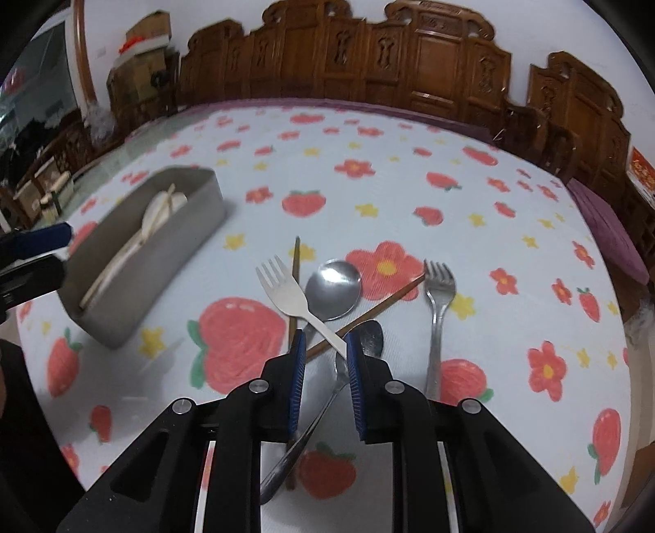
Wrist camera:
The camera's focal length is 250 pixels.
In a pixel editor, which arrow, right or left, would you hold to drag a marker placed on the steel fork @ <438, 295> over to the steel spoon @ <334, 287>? left
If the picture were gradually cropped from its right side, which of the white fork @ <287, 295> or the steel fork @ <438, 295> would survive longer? the white fork
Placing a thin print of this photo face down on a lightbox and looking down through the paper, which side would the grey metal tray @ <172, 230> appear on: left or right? right
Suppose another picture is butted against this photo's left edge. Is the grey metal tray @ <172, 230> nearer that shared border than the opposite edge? yes
